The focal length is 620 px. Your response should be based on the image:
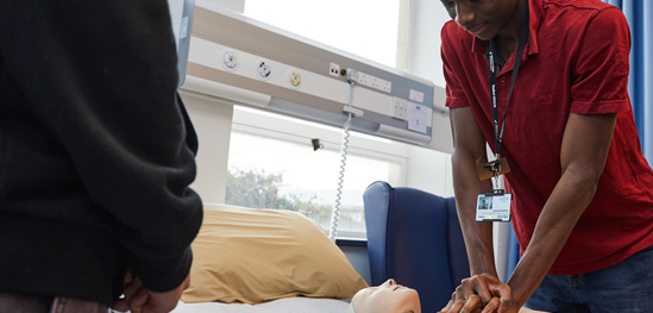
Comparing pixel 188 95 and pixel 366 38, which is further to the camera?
pixel 366 38

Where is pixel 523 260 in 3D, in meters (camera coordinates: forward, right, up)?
(1.27, 0.41, -0.22)

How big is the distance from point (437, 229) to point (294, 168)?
90cm

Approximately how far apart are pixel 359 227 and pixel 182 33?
1489 mm

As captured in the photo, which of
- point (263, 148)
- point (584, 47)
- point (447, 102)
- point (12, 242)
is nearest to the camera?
point (12, 242)

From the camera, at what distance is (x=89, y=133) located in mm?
535

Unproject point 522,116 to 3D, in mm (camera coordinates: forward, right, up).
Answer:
(1457, 468, 96)

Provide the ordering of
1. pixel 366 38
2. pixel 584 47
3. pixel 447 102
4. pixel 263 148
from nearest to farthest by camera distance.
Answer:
pixel 584 47 < pixel 447 102 < pixel 263 148 < pixel 366 38

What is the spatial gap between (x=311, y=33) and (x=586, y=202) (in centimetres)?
197

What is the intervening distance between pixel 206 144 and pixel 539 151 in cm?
117

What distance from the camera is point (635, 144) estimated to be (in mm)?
1559

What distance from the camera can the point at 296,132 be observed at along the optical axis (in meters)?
2.89

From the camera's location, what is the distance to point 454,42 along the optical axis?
161 centimetres

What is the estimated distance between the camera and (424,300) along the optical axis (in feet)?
6.97

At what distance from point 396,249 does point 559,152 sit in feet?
2.63

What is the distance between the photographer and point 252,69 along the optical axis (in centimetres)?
221

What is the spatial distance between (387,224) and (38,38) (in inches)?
64.2

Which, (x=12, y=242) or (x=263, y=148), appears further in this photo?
(x=263, y=148)

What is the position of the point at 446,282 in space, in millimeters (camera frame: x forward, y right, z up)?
(2220, 435, -456)

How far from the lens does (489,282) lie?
1.19 meters

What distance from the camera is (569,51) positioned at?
1.39 m

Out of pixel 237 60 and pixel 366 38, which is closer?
pixel 237 60

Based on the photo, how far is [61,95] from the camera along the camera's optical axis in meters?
0.53
